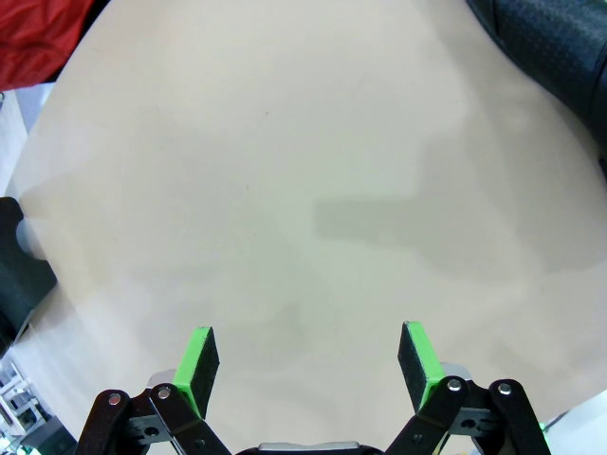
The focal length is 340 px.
Query: Of the two, pixel (37,200) and pixel (248,198), which one is farther back?
Result: pixel (37,200)
Query: Say which is nearer to the lens: pixel (373,145) or pixel (196,269).
Result: pixel (373,145)
Query: How much farther into the scene does pixel (343,304) lie than pixel (492,214) in centimetres?
Result: 5.6
Query: From this vantage point, how far off is pixel (444,292) in centimetres?
Result: 24.4
